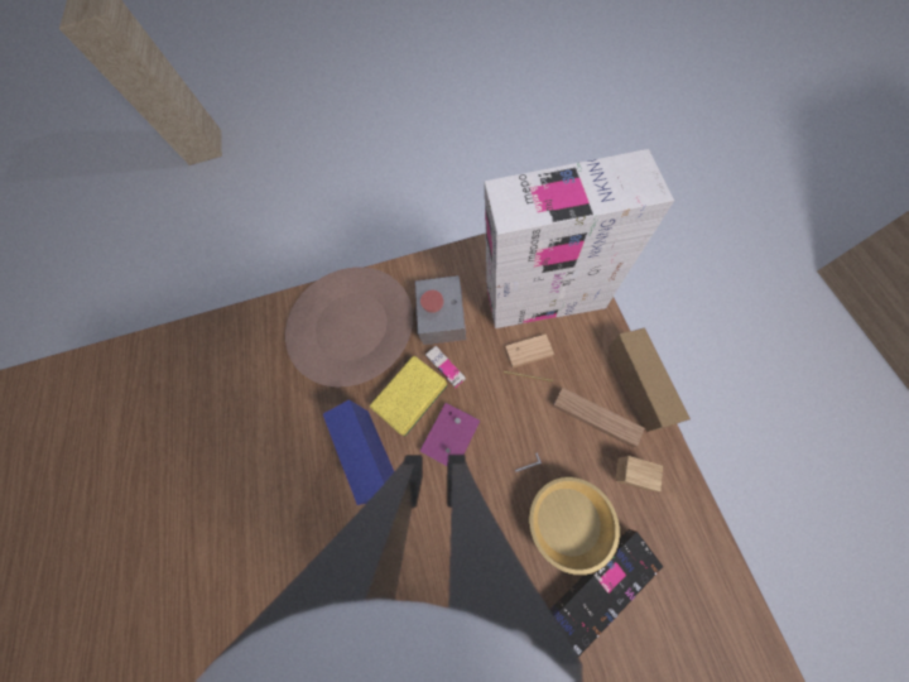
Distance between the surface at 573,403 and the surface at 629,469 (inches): 3.9 inches
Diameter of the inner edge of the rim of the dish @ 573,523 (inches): 3.6 inches
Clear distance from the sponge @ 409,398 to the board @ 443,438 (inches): 0.7 inches
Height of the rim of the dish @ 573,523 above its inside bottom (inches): 1.2 inches
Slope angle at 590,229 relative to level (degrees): 90°
